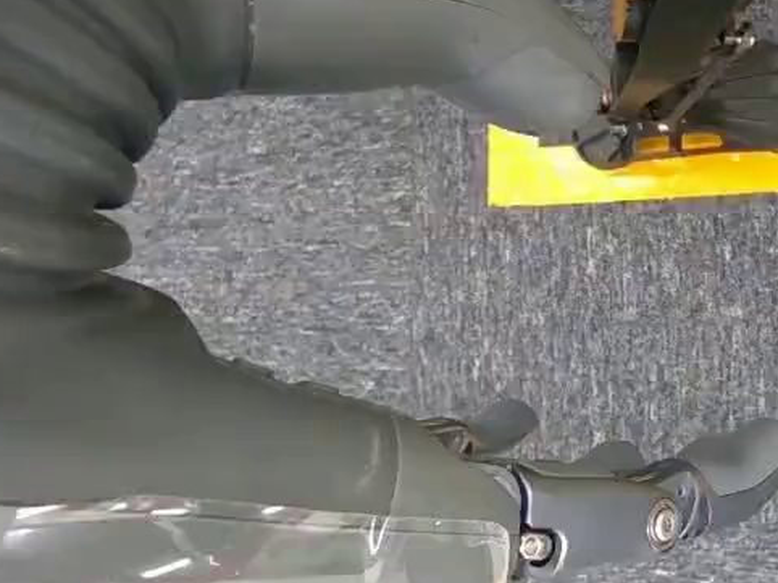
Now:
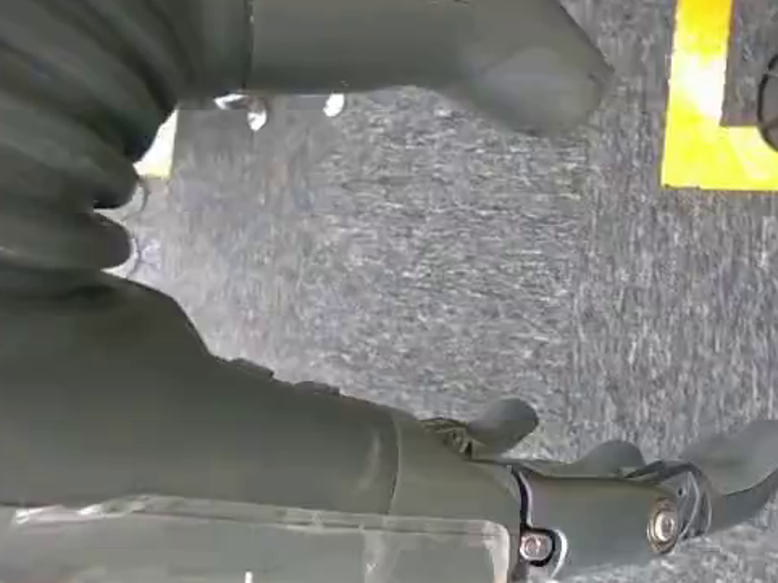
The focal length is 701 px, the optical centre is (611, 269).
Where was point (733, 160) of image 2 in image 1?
[554, 177]
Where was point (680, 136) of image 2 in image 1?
[502, 158]
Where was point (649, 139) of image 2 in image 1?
[473, 163]
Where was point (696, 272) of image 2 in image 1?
[529, 285]
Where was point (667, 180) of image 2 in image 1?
[494, 200]
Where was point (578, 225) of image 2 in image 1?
[410, 251]
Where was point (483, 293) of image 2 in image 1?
[316, 329]
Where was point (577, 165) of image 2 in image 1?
[404, 193]
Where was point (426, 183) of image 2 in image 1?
[244, 223]
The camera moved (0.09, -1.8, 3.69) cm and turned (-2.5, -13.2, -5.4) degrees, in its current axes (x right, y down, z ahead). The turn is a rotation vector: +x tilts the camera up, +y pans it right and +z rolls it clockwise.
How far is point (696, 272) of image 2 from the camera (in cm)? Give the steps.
Same point in image 1: (529, 285)
Lens distortion: small
Corrected for the turn = (529, 285) rotated by (2.5, 13.2, 5.4) degrees = (691, 254)
Shift in y = 254 - 272 = -18 px
Pixels from centre = 254 - 269 = -15 px
Depth = (focal length * move down - pixels from centre * move ahead) / shift = (701 * (-1.8) - (-15) * 3.69) / (-18) = (-1261.8 - (-55.35)) / (-18) = -1206.45 / (-18) = 67.0 cm
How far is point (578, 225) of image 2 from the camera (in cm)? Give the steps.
Same point in image 1: (410, 251)
Lens distortion: small
Corrected for the turn = (410, 251) rotated by (2.5, 13.2, 5.4) degrees = (580, 211)
Shift in y = 211 - 225 = -14 px
Pixels from centre = 211 - 269 = -58 px
Depth = (focal length * move down - pixels from centre * move ahead) / shift = (701 * (-1.8) - (-58) * 3.69) / (-14) = (-1261.8 - (-214.02)) / (-14) = -1047.78 / (-14) = 74.8 cm
